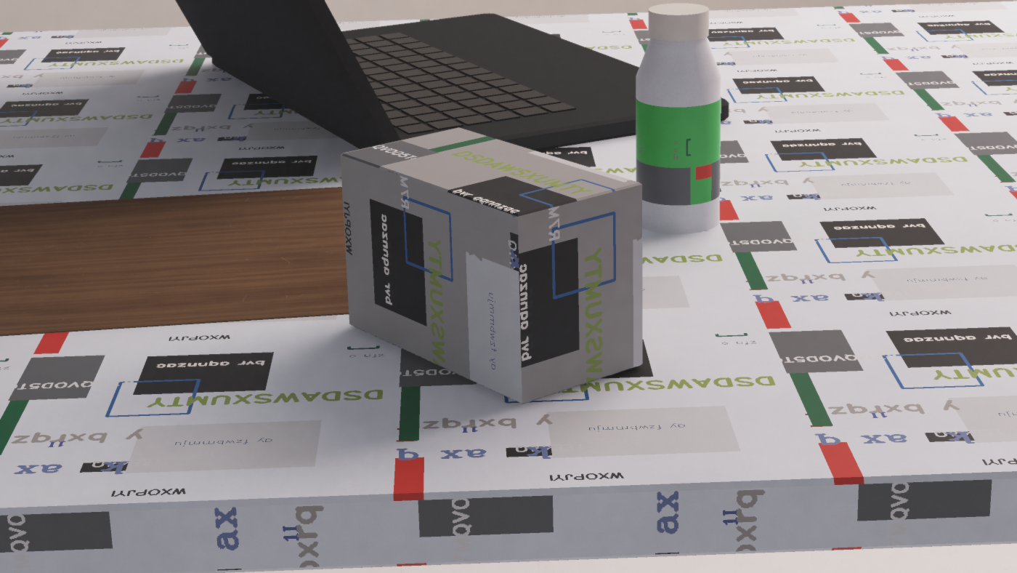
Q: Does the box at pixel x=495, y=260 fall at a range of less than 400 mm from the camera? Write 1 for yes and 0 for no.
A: 0
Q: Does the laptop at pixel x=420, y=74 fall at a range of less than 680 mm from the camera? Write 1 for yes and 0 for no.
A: 0
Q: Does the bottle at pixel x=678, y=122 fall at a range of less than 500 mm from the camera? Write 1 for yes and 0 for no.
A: 0
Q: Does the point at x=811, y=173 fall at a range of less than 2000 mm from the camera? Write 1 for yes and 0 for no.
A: 1
